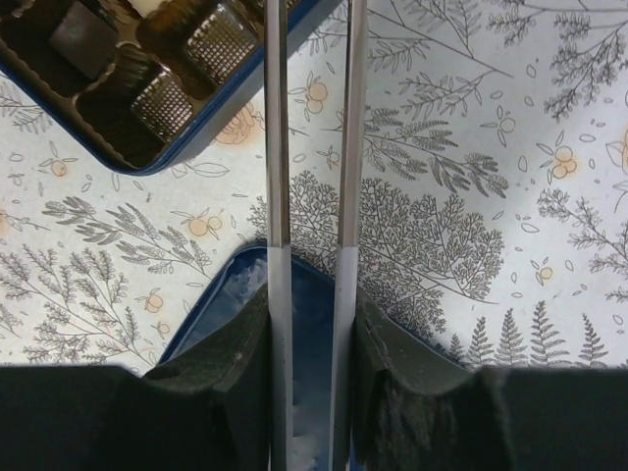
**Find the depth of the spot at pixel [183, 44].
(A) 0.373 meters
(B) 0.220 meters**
B

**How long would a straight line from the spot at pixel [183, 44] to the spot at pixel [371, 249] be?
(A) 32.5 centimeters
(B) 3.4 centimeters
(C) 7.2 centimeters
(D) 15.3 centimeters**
D

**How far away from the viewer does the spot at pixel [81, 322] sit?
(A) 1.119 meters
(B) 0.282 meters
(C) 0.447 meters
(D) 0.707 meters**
B

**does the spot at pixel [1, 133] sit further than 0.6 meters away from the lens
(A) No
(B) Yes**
A

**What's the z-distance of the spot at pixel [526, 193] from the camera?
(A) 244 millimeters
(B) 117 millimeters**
A

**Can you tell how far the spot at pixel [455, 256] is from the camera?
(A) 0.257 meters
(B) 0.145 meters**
A

